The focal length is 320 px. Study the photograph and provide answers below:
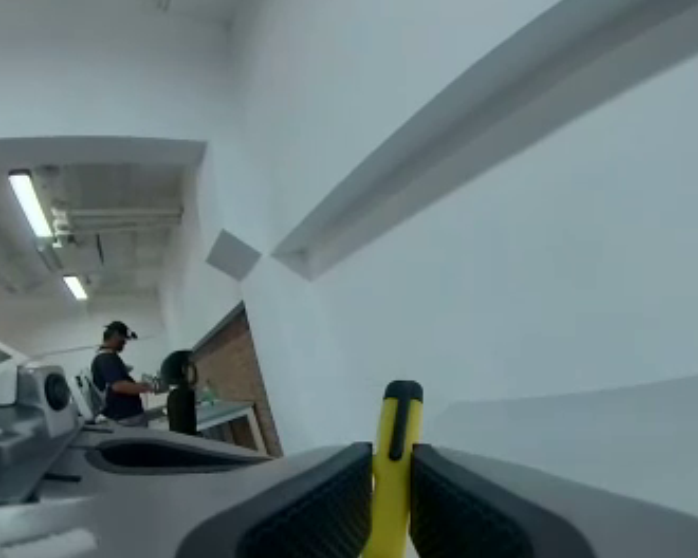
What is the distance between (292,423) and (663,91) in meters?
1.645

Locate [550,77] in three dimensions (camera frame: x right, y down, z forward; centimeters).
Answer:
(42.2, -45.2, 54.7)

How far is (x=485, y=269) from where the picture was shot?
0.752 metres

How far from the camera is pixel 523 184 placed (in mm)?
644

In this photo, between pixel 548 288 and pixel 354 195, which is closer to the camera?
pixel 548 288

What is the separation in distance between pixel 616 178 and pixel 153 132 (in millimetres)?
1758

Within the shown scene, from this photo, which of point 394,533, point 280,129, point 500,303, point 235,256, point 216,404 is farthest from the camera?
point 216,404

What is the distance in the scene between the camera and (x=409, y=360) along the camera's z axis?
1.002 meters

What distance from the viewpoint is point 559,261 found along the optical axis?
23.60 inches

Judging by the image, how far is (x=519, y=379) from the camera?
701 millimetres

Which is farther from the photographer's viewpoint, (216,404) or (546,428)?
(216,404)

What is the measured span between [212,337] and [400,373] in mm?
2580

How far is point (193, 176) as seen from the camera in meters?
2.820

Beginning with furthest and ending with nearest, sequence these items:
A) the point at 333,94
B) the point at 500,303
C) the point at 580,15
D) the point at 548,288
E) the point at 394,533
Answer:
the point at 333,94, the point at 500,303, the point at 548,288, the point at 580,15, the point at 394,533

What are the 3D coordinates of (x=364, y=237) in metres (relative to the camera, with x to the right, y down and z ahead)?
(0.053, -0.143, 1.105)

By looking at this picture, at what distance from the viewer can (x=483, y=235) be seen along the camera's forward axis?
74.5 centimetres

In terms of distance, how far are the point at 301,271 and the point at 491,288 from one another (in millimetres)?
909

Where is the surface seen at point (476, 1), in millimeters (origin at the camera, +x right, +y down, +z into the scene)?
(242, -592, 518)

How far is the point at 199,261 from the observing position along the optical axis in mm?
2796

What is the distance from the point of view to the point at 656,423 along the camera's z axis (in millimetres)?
337

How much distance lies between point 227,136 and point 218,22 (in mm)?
988

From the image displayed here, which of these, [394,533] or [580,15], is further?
[580,15]

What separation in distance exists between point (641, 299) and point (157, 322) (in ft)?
20.683
